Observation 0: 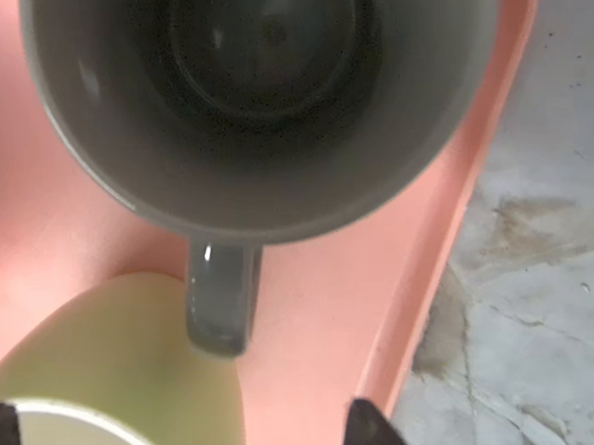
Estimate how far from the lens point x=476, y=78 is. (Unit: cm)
~9.7 cm.
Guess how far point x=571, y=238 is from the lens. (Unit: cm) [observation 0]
~22.8 cm.
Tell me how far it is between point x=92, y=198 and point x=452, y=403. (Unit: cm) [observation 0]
~15.3 cm.
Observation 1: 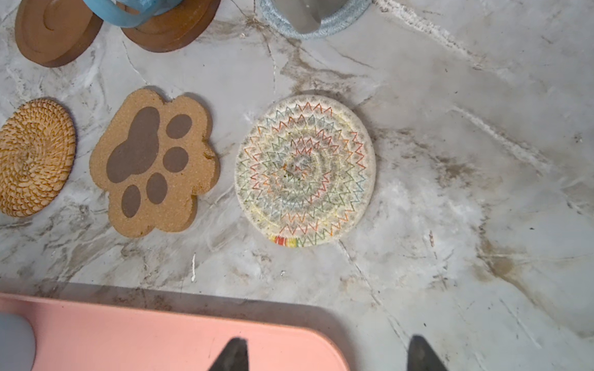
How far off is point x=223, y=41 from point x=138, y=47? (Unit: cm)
~9.0 cm.
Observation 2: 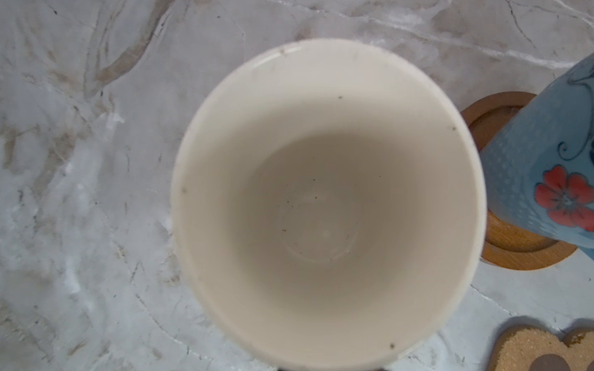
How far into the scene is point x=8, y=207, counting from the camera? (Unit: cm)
~18.7 cm.
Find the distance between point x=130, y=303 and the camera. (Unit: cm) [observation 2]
~17.7 cm.
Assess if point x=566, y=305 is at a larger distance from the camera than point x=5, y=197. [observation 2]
No.
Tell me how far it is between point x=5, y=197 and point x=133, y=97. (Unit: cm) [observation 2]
~9.6 cm.
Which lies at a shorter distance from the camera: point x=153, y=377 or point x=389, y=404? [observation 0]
Point x=153, y=377.
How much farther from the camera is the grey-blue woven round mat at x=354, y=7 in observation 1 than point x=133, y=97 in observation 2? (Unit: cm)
6.2 cm.
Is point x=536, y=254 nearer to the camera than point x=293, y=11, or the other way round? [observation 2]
Point x=536, y=254.
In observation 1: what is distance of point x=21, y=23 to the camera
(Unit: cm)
~37.7 cm.
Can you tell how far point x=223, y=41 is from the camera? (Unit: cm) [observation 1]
~29.9 cm.
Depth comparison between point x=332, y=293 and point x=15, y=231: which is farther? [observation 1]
Point x=15, y=231.
